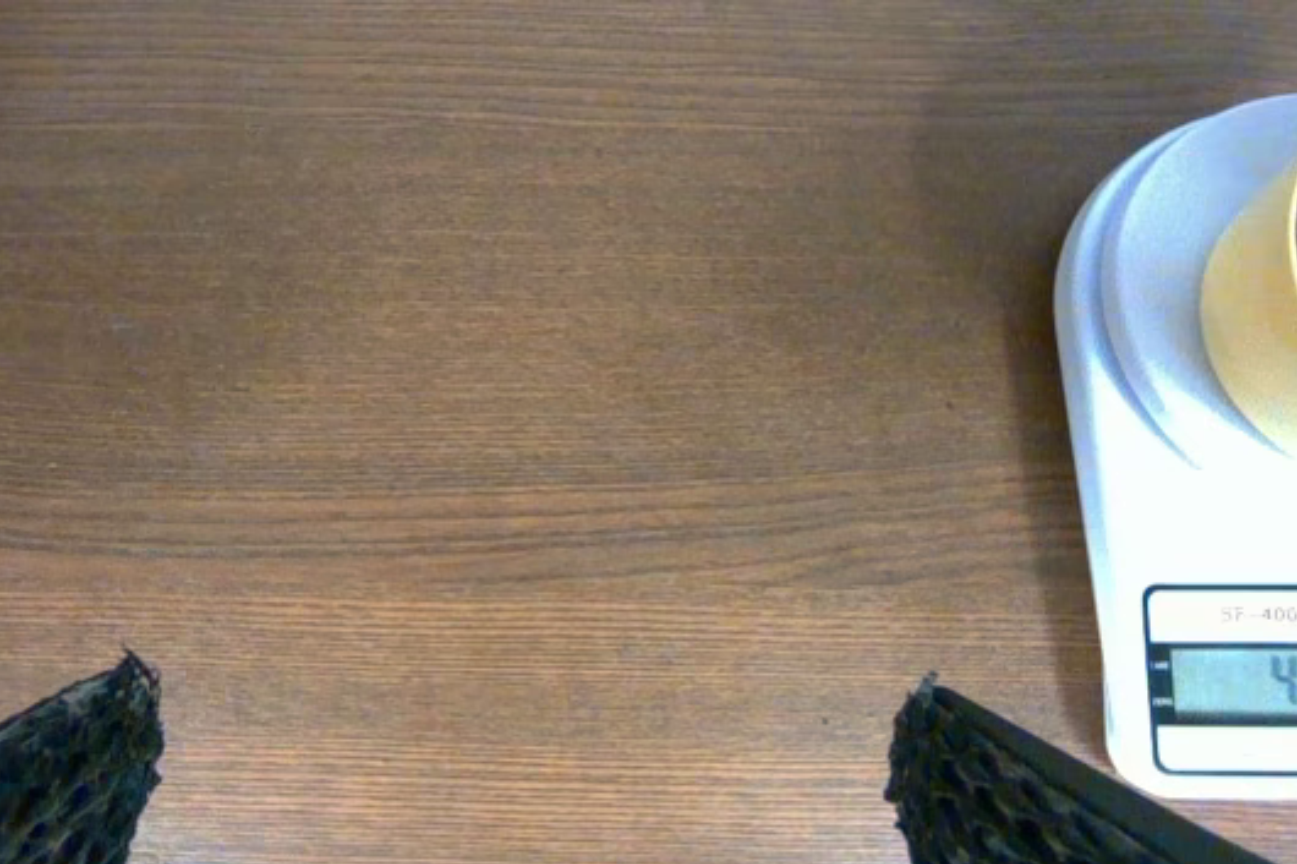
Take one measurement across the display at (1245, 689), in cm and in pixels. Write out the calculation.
Actual span ≈ 1.9 cm
Opposite edges: (1245, 649), (1245, 715)
Apparent span = 715 - 649 = 66 px
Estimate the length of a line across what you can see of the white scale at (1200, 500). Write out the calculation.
Actual span ≈ 20.9 cm
Opposite edges: (1188, 126), (1188, 796)
Apparent span = 796 - 126 = 670 px
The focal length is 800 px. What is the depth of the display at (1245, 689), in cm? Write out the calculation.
Distance from the camera = focal length · actual span / apparent span = 800 · 1.9 / 66 = 23.0 cm
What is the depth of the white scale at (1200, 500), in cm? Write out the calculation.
Distance from the camera = focal length · actual span / apparent span = 800 · 20.9 / 670 = 25.0 cm
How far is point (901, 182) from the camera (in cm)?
29.4
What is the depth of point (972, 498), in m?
0.27
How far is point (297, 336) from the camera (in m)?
0.28
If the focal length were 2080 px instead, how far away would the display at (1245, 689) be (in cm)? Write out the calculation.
Distance from the camera = focal length · actual span / apparent span = 2080 · 1.9 / 66 = 59.9 cm
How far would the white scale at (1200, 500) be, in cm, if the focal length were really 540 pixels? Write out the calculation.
Distance from the camera = focal length · actual span / apparent span = 540 · 20.9 / 670 = 16.8 cm
